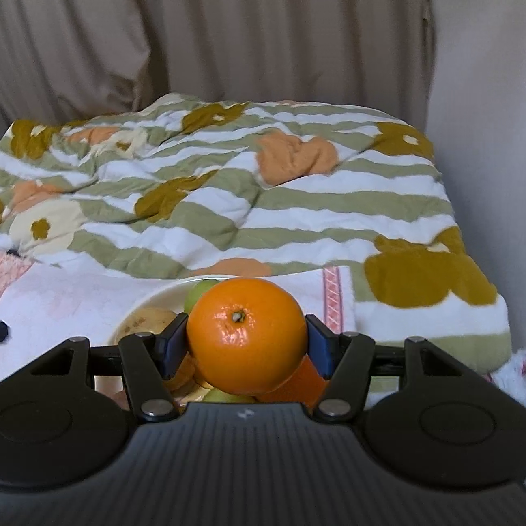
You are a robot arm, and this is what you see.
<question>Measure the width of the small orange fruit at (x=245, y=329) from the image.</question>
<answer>About 1.9 inches.</answer>
